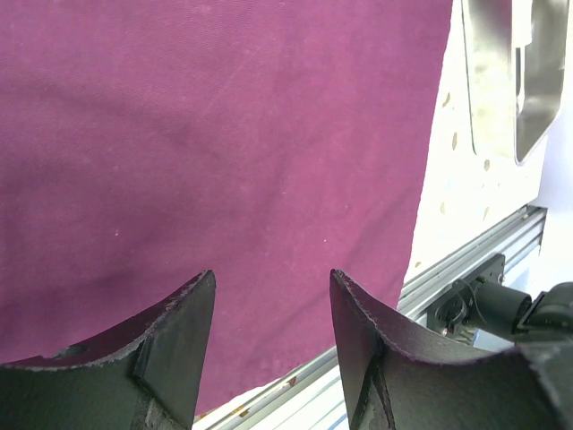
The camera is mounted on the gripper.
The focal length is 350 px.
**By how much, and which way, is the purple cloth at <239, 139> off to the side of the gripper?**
2.0 centimetres to the left

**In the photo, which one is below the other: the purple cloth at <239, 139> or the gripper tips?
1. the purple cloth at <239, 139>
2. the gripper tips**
2. the gripper tips

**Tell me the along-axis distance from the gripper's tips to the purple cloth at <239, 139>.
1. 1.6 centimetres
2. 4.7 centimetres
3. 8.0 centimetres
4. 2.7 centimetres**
3. 8.0 centimetres

